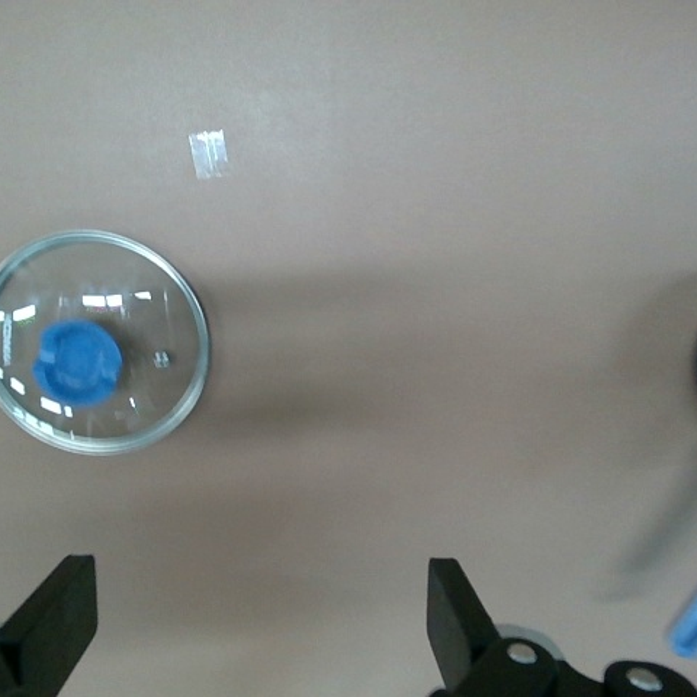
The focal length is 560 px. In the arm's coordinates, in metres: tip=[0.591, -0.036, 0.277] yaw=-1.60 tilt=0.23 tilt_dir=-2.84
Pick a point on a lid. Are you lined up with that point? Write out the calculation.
Lid: pixel (95, 334)
Spot straight below the gripper: (259, 325)
Error right in the picture ≈ -0.113 m
Error up in the picture ≈ 0.008 m
Picture right, in the arm's axes = (cos(yaw), sin(yaw)) = (cos(-1.60), sin(-1.60)) = (-0.029, -1.000)
Picture up, in the arm's axes = (-sin(yaw), cos(yaw)) = (1.000, -0.029)
Move = error right * picture right + error up * picture up = -0.113 * (-0.029, -1.000) + 0.008 * (1.000, -0.029) = (0.011, 0.113) m
Goal = tip + move = (0.591, -0.036) + (0.011, 0.113) = (0.602, 0.077) m
Length of the move = sqrt(0.011^2 + 0.113^2) = 0.114 m
Lined up (within 0.02 m)? 0.114 >= 0.02, so no
